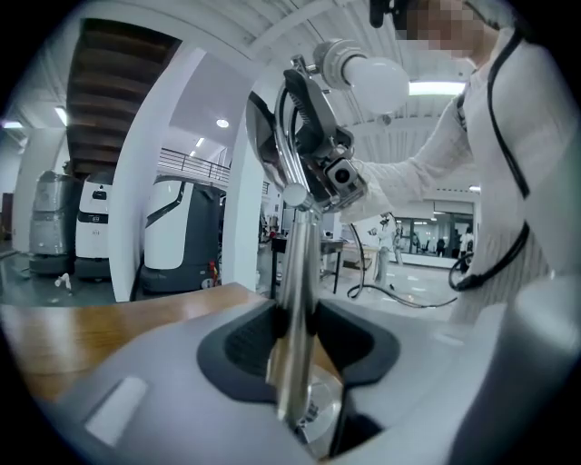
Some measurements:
(1) how far away is the spot at x=247, y=264 from the camera in this shot
Solution: It's about 102.7 cm away.
(2) Depth check: which is nearer the camera, the spot at x=379, y=156 or the spot at x=227, y=225?
Solution: The spot at x=227, y=225.
(3) Can you tell if the spot at x=179, y=188 is closer to the camera than the spot at x=267, y=198?
Solution: Yes
(4) Give me the depth of the spot at x=206, y=216.
Solution: 113.7 cm or so.
(5) I'd like the distance from the camera to the spot at x=174, y=159.
Solution: Estimated at 408.5 cm.
(6) If you stretched a string from the spot at x=379, y=156 straight to the spot at x=227, y=225, how long would it be?
Solution: Roughly 309.3 cm.
(7) The spot at x=179, y=188 and the spot at x=206, y=216: distance?
Solution: Estimated: 34.6 cm.
(8) What's the length of the vector from the spot at x=247, y=264 to the spot at x=174, y=159?
Solution: Close to 619.6 cm.
